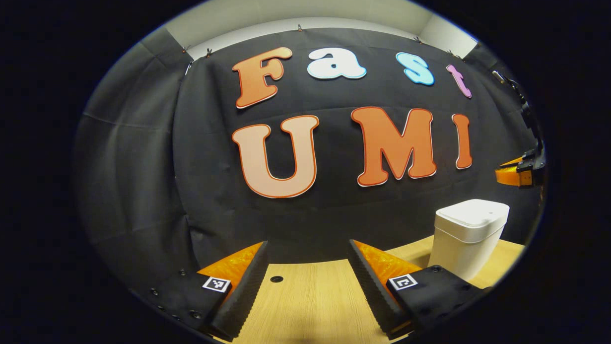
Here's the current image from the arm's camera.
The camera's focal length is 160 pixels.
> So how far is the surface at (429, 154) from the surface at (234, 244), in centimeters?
75.1 centimeters
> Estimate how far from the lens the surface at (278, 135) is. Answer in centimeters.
41.3 centimeters
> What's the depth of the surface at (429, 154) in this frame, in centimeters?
39.0 centimeters
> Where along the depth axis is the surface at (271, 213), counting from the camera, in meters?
0.488 meters
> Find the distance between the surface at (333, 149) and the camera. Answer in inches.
17.0 inches
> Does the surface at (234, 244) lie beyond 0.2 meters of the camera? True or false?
true
